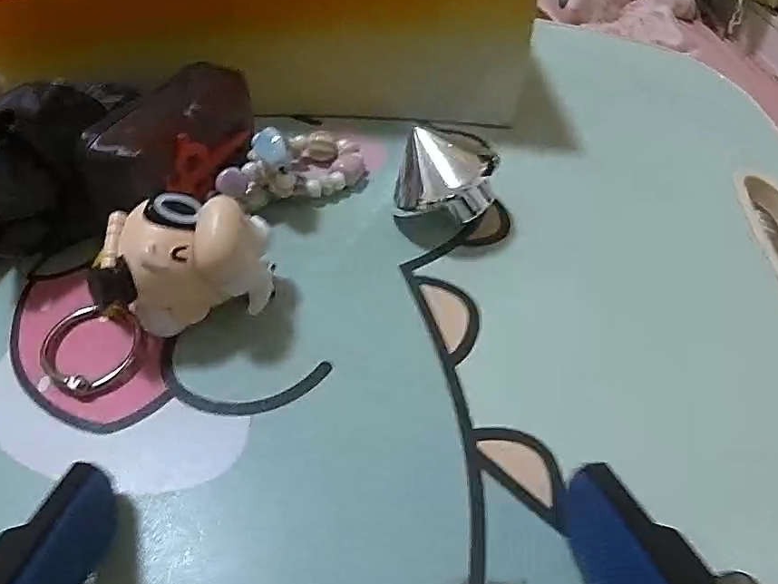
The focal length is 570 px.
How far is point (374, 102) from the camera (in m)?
0.207
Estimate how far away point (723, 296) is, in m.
0.151
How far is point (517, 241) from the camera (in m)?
0.165
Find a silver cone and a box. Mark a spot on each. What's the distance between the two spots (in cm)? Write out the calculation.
Silver cone: pixel (442, 173), depth ≈ 15.6 cm
Box: pixel (382, 10), depth ≈ 17.3 cm
Gap across the image ≈ 6.7 cm
Depth gap = 17.3 - 15.6 = 1.7 cm
Straight-line distance = √(gap across the image² + depth gap²) = √(6.7² + 1.7²) = 6.9 cm
